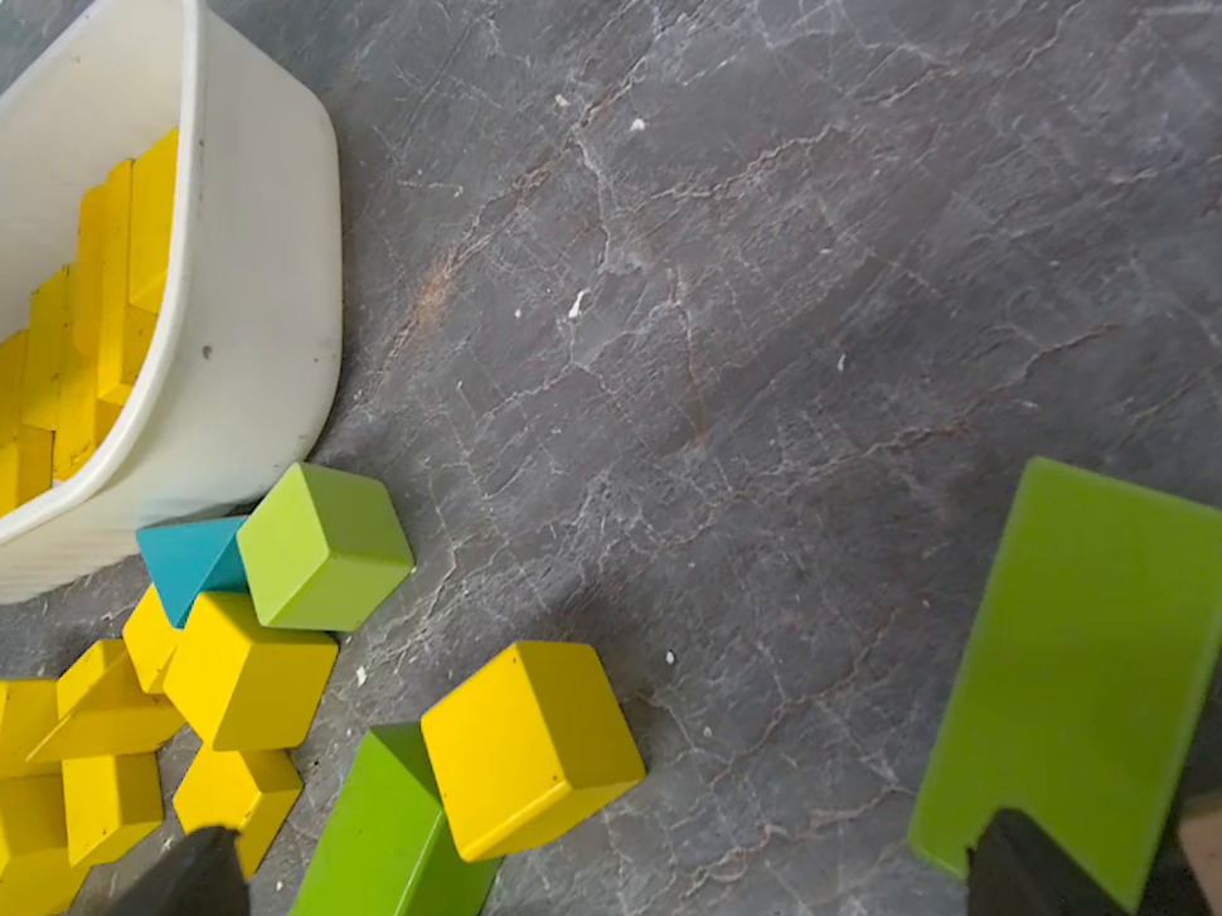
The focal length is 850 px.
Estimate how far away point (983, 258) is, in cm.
16.6
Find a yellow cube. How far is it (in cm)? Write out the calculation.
Pixel: (527, 735)
Edges: (437, 784), (618, 706)
Size in pixels = √((618 − 437)² + (784 − 706)²) = 197 px
Physical size ≈ 4.0 cm
Depth = focal length × physical size / size in pixels = 850 × 4.0 / 197 = 17.3 cm
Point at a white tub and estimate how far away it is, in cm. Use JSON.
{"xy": [224, 415], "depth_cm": 22.7}
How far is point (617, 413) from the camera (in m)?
0.21
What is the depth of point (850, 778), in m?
0.16
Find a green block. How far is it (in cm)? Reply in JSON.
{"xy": [1106, 609], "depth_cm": 11.7}
